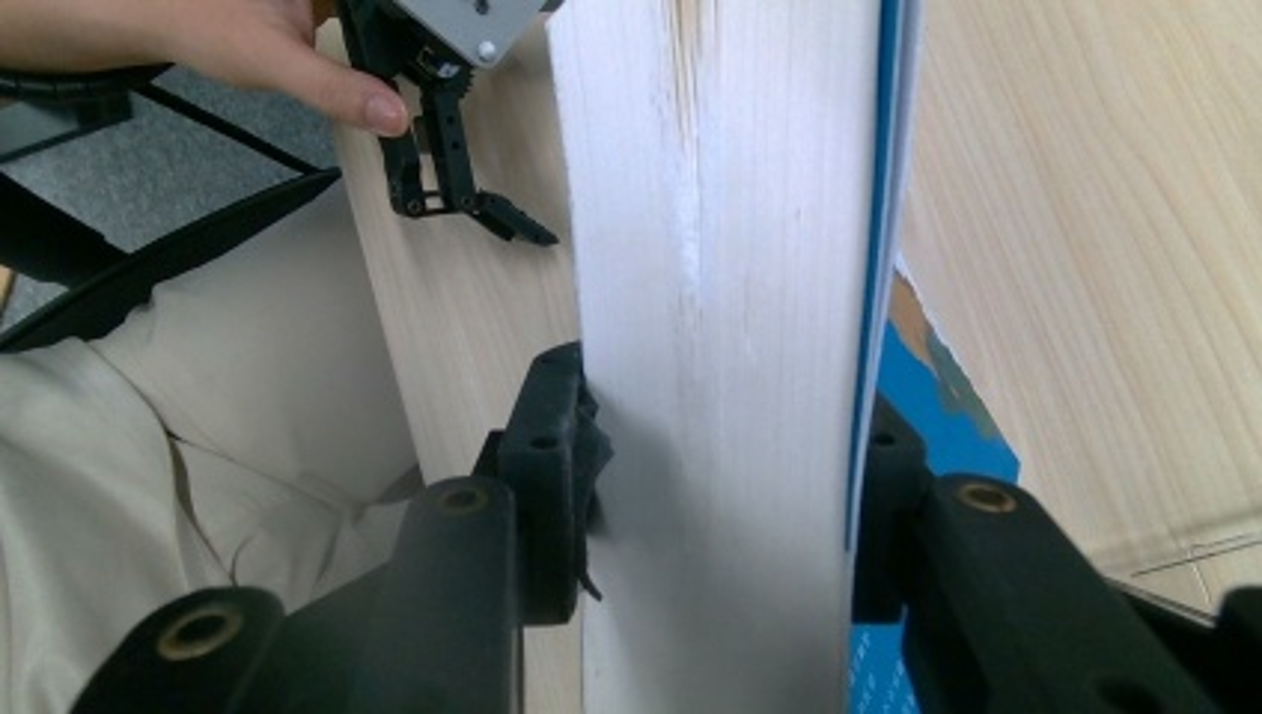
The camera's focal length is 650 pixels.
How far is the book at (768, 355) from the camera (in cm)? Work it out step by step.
Real size ≈ 3.8 cm
Edges: (587, 355), (876, 355)
Size in the image = 876 - 587 = 289 px
Distance from the camera = focal length * real size / size in the image = 650 * 3.8 / 289 = 8.5 cm
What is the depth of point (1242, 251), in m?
0.287
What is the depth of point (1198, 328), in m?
0.285
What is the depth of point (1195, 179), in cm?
29.4
